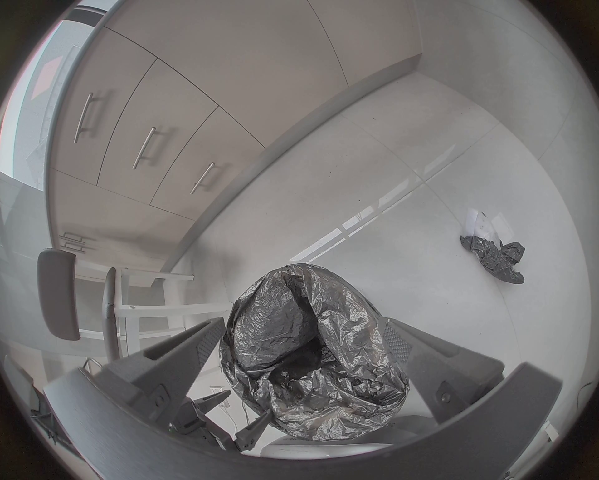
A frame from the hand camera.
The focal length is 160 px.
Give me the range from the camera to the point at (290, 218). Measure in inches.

21.8

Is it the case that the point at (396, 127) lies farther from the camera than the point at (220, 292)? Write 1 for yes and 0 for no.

0

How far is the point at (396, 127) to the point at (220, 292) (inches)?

37.0

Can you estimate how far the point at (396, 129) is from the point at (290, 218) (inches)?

18.9

